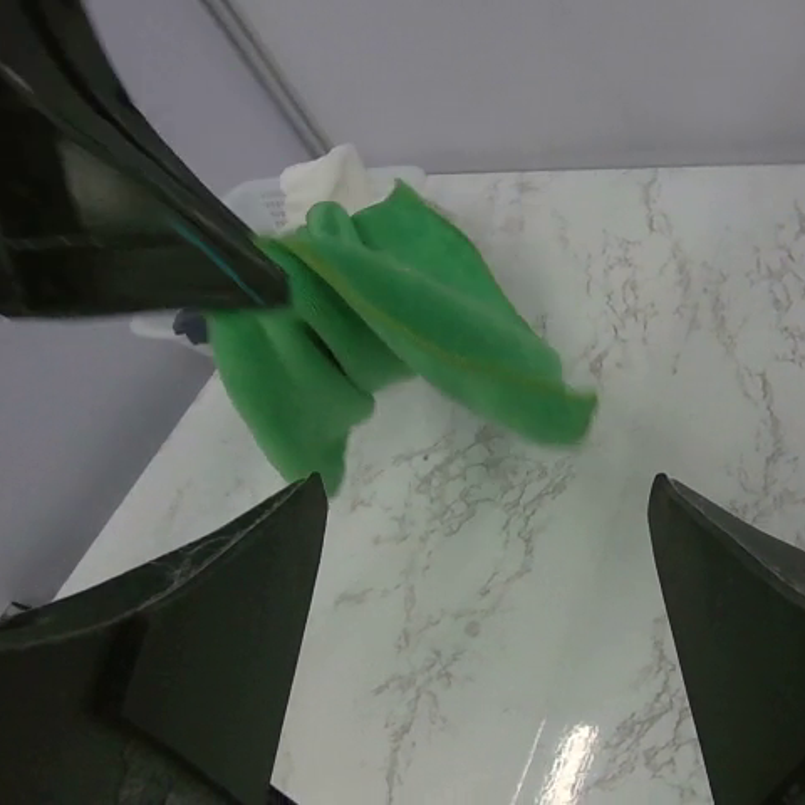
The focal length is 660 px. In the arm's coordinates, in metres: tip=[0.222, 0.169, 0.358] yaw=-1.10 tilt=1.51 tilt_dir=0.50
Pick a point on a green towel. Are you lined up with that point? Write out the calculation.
Green towel: at (373, 339)
Spot straight below the gripper: (704, 745)
Error right in the picture ≈ -0.053 m
Error up in the picture ≈ 0.087 m
Picture right, in the arm's axes = (cos(yaw), sin(yaw)) = (cos(-1.10), sin(-1.10)) = (0.454, -0.891)
Picture up, in the arm's axes = (-sin(yaw), cos(yaw)) = (0.891, 0.454)
Move = error right * picture right + error up * picture up = -0.053 * (0.454, -0.891) + 0.087 * (0.891, 0.454) = (0.053, 0.087) m
Target = tip + move = (0.222, 0.169) + (0.053, 0.087) = (0.275, 0.256) m
Distance to move = sqrt(0.053^2 + 0.087^2) = 0.102 m
Lined up (within 0.02 m)? 0.102 >= 0.02, so no
